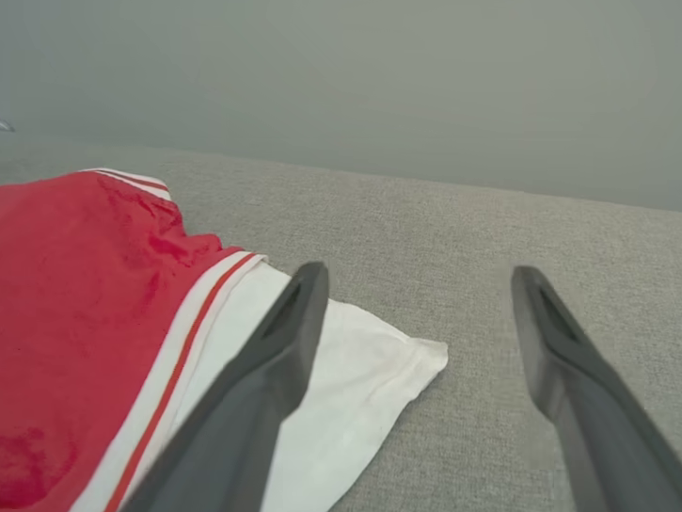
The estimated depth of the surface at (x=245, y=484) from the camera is 7.0 cm.
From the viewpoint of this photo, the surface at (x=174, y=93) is 65.7 cm away.
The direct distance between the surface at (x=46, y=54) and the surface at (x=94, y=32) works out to 10.0 cm.
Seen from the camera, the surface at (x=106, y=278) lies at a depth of 23.4 cm.
